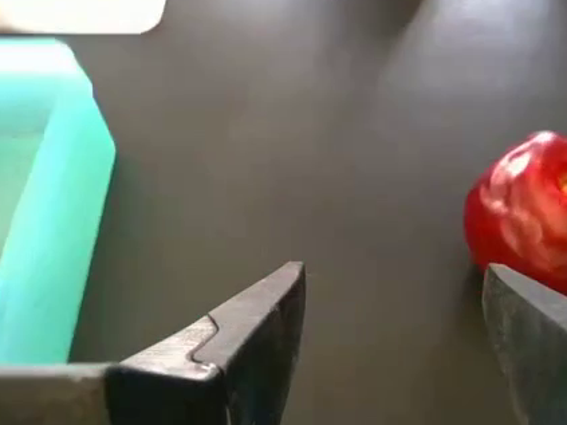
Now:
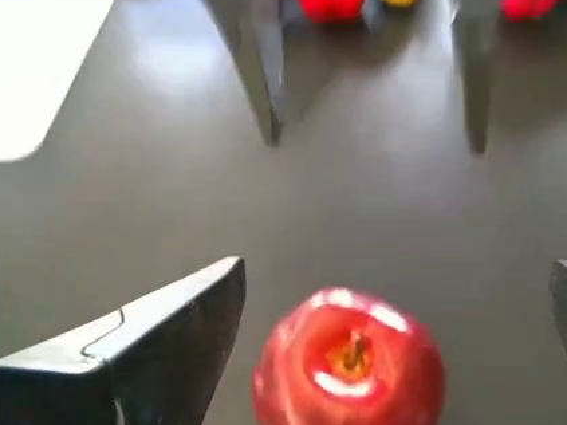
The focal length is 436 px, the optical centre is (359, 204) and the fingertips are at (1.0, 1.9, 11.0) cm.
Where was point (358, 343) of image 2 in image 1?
out of view
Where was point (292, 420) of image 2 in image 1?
[527, 225]
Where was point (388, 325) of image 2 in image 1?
out of view
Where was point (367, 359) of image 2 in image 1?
out of view
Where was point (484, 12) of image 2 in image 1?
out of view
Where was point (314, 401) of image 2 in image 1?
[553, 211]
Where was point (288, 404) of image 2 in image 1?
[525, 215]
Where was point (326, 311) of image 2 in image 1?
[553, 144]
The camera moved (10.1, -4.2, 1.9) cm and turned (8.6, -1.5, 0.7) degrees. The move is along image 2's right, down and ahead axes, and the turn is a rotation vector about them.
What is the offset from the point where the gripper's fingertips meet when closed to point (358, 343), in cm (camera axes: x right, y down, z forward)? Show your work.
Match in image 1: out of view, so can't triangulate
Depth by eye ≈ 15.2 cm
Right of the camera = (x - centre x) × depth / focal length = (358 - 359) × 15.2 / 436 = 0.0 cm
Down from the camera = (y - centre y) × depth / focal length = (343 - 204) × 15.2 / 436 = 4.8 cm
From the fingertips = (right, down, depth) - fingertips = (0.0, 4.8, 15.2) - (1.0, 1.9, 11.0) = (-1.0, 2.9, 4.2) cm
Would the fingertips close on that exact spot? no
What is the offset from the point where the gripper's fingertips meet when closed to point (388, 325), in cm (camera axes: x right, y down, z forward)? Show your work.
Match in image 1: out of view, so can't triangulate
Depth by eye ≈ 15.7 cm
Right of the camera = (x - centre x) × depth / focal length = (388 - 359) × 15.7 / 436 = 1.0 cm
Down from the camera = (y - centre y) × depth / focal length = (325 - 204) × 15.7 / 436 = 4.4 cm
From the fingertips = (right, down, depth) - fingertips = (1.0, 4.4, 15.7) - (1.0, 1.9, 11.0) = (0.0, 2.5, 4.7) cm
Would the fingertips close on that exact spot? no
